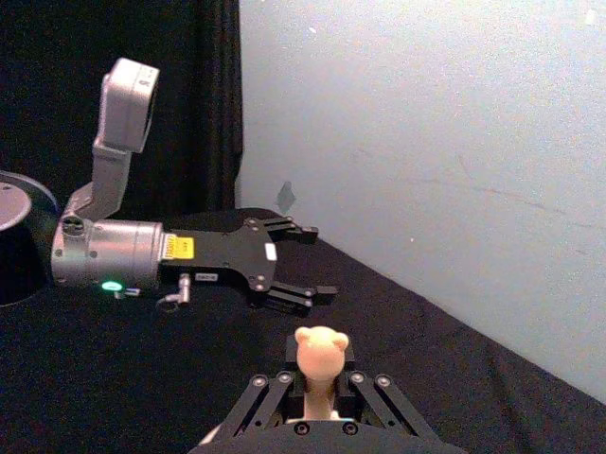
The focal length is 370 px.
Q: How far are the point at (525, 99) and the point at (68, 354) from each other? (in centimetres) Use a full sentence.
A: Between the point at (525, 99) and the point at (68, 354), the distance is 54.7 cm.
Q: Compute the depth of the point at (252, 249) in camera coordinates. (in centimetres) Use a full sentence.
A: From the lens, the point at (252, 249) is about 33.0 cm away.
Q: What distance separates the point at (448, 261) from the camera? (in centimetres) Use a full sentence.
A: The camera sees the point at (448, 261) at a depth of 51.0 cm.
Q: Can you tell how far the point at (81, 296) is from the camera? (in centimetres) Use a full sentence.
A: By my estimate, the point at (81, 296) is 46.9 cm from the camera.
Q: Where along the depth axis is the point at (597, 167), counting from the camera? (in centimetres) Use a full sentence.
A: In this image, the depth of the point at (597, 167) is roughly 35.9 cm.
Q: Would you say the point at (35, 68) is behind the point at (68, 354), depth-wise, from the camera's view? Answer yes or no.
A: yes
